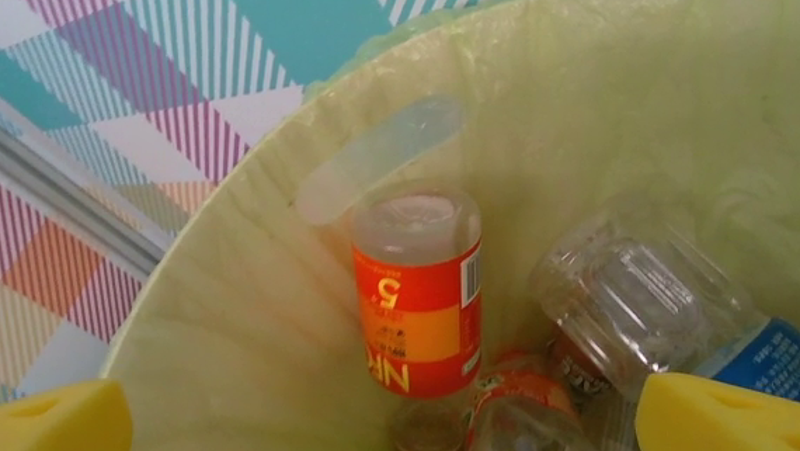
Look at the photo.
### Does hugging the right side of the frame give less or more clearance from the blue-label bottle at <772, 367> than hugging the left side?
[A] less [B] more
A

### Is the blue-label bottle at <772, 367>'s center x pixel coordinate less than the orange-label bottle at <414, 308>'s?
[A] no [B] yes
A

